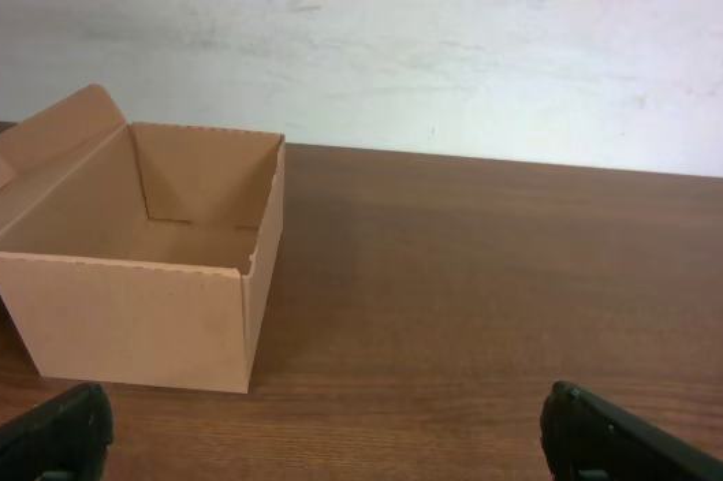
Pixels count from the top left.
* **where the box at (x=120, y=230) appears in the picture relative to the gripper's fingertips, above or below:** above
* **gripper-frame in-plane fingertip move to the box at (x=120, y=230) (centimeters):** left 18 and down 8
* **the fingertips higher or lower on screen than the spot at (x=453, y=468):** higher
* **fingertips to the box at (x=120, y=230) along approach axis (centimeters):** 28
